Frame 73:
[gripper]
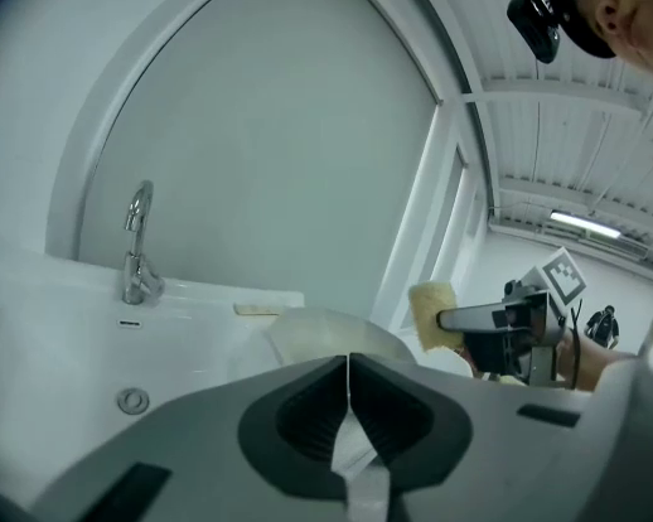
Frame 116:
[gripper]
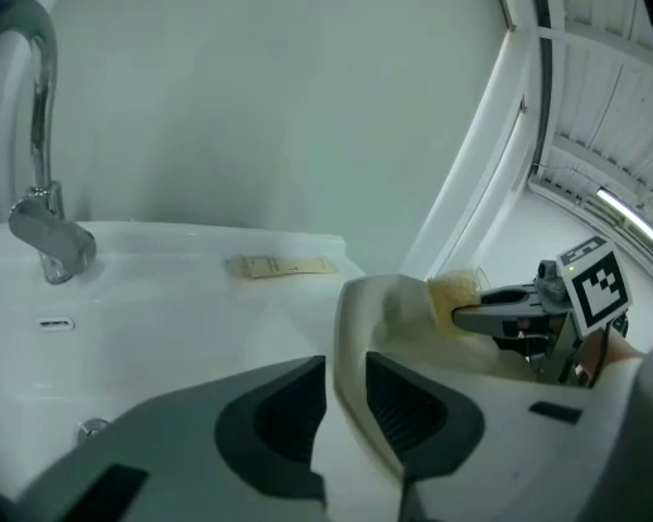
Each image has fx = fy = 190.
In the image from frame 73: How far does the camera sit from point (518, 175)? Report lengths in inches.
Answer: 74.0 in
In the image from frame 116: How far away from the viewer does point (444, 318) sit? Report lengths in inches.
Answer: 8.1 in
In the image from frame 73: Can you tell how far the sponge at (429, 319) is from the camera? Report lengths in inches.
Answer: 8.2 in
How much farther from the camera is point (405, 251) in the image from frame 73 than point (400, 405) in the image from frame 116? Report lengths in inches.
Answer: 47.0 in
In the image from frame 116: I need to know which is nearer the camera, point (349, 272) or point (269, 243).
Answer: point (269, 243)
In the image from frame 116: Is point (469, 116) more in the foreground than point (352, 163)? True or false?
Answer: false
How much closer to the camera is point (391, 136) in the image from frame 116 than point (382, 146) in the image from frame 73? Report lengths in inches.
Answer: 15.8 in
